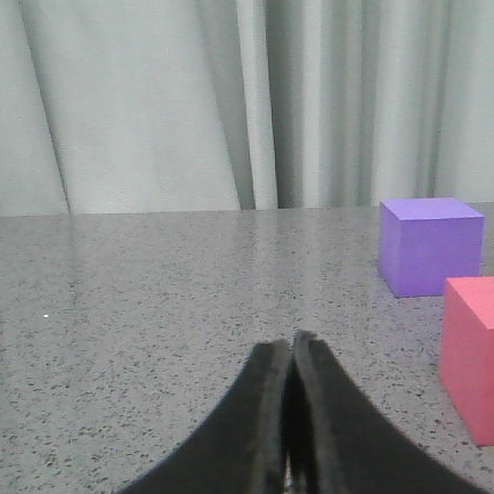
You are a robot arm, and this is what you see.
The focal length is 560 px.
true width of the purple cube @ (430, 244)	7.7 centimeters
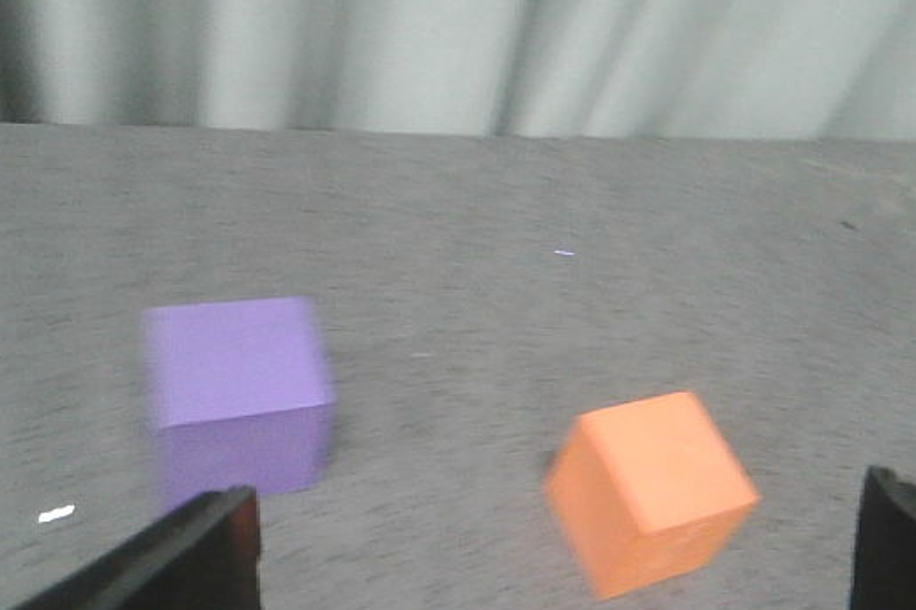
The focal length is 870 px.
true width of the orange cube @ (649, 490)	8.3 centimeters
